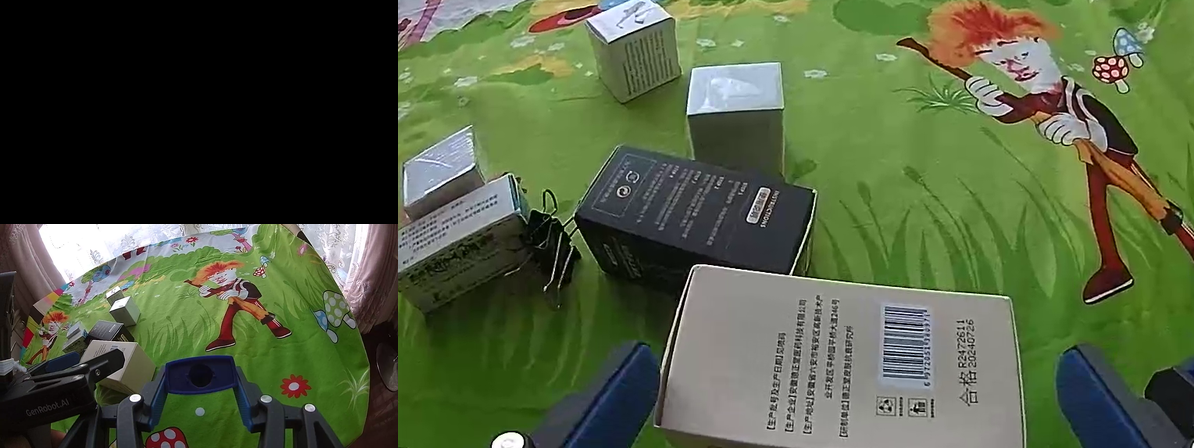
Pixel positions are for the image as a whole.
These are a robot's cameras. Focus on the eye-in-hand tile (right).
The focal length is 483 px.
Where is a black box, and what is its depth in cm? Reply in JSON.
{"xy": [701, 223], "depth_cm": 15.6}
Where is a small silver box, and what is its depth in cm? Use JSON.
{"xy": [441, 172], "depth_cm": 15.2}
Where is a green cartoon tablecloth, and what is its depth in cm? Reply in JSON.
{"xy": [943, 172], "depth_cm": 24.2}
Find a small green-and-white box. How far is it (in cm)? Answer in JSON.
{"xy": [459, 246], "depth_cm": 14.3}
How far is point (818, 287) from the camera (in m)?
0.13
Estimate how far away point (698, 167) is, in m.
0.17
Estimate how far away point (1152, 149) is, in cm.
28.6
